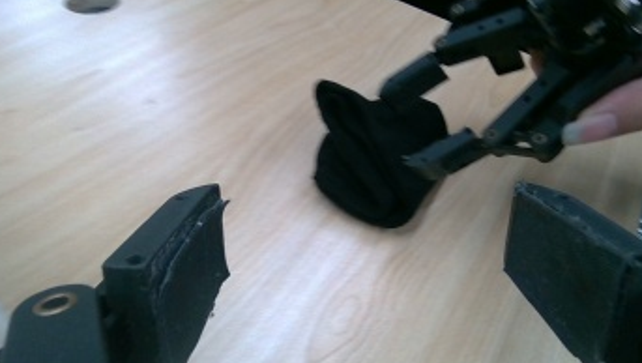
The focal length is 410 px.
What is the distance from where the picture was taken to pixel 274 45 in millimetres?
390

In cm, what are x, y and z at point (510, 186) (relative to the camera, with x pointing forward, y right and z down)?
(30.0, 14.0, 0.3)

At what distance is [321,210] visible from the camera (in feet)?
0.87

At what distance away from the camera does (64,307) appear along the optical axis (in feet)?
0.21

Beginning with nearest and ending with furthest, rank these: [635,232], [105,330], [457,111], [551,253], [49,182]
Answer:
[105,330] → [551,253] → [49,182] → [635,232] → [457,111]

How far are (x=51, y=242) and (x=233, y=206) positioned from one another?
0.10 metres

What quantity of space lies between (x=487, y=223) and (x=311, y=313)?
0.14 metres

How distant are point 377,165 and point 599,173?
19.2 centimetres

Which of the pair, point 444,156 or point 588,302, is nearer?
point 588,302

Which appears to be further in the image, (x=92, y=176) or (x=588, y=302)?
(x=92, y=176)

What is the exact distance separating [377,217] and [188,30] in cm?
27.0

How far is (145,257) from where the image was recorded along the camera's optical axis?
0.07 m

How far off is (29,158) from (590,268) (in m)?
0.31

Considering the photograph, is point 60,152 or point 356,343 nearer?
point 356,343

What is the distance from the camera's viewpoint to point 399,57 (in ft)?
1.31

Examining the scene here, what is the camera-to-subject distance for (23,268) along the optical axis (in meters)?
0.22

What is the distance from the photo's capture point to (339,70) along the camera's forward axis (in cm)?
37.5

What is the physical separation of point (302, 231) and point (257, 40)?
223 millimetres

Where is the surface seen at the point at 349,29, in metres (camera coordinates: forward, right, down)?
(0.427, 0.029, -0.160)

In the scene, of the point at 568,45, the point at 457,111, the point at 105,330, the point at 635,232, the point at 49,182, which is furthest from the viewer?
the point at 457,111

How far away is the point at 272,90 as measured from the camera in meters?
0.34

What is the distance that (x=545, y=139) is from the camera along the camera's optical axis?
0.20m

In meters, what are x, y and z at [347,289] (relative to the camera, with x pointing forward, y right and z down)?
(0.232, 0.015, 0.061)
